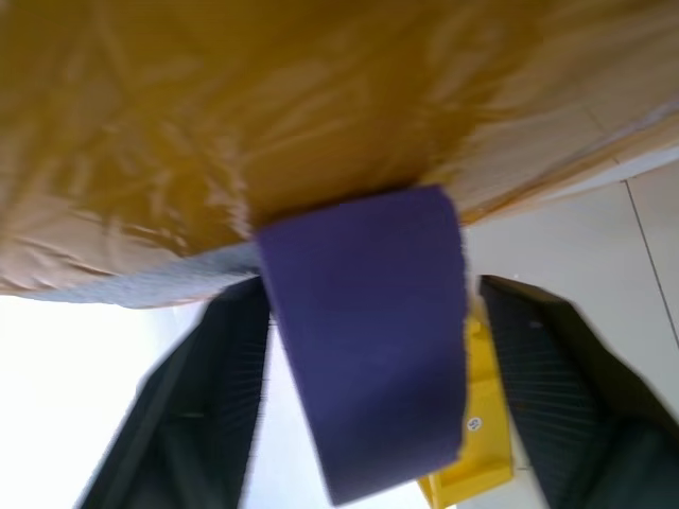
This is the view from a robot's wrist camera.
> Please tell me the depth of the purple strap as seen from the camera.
Approximately 75 millimetres.
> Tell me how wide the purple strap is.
Approximately 33 millimetres.
